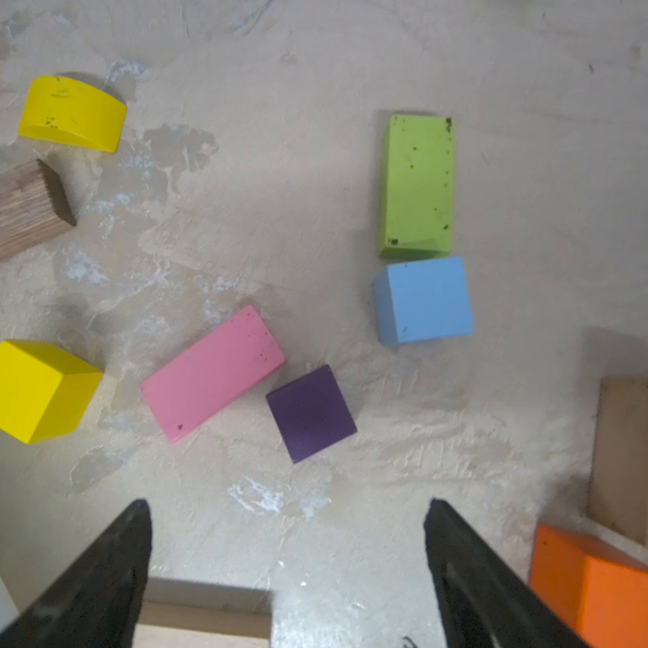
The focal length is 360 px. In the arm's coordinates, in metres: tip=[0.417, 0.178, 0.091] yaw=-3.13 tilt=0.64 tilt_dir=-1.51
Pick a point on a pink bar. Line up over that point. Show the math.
Pink bar: at (211, 373)
Going straight down, the gripper lands at: (298, 469)
Gap right in the picture ≈ -0.038 m
Gap up in the picture ≈ 0.040 m
Picture right, in the arm's axes = (cos(yaw), sin(yaw)) = (cos(-3.13), sin(-3.13)) = (-1.000, -0.012)
Picture up, in the arm's axes = (-sin(yaw), cos(yaw)) = (0.012, -1.000)
Move = gap right × picture right + gap up × picture up = -0.038 × (-1.000, -0.012) + 0.040 × (0.012, -1.000) = (0.038, -0.040) m
Goal = tip + move = (0.417, 0.178) + (0.038, -0.040) = (0.455, 0.138) m
Distance to move = √(0.038² + (-0.040)²) = 0.055 m
Already lined up (within 0.02 m)? 0.055 ≥ 0.02, so no
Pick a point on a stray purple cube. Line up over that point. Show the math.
Stray purple cube: at (310, 411)
Going straight down, the gripper lands at: (298, 469)
Gap right in the picture ≈ 0.006 m
Gap up in the picture ≈ 0.025 m
Picture right, in the arm's axes = (cos(yaw), sin(yaw)) = (cos(-3.13), sin(-3.13)) = (-1.000, -0.012)
Picture up, in the arm's axes = (-sin(yaw), cos(yaw)) = (0.012, -1.000)
Move = gap right × picture right + gap up × picture up = 0.006 × (-1.000, -0.012) + 0.025 × (0.012, -1.000) = (-0.006, -0.025) m
Goal = tip + move = (0.417, 0.178) + (-0.006, -0.025) = (0.411, 0.153) m
Distance to move = √((-0.006)² + (-0.025)²) = 0.026 m
Already lined up (within 0.02 m)? 0.026 ≥ 0.02, so no
